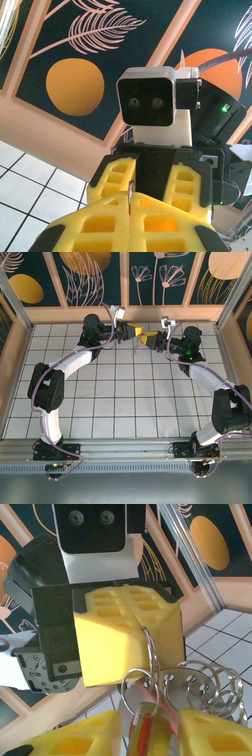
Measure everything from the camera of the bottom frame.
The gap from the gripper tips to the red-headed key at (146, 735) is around 0.007 m.
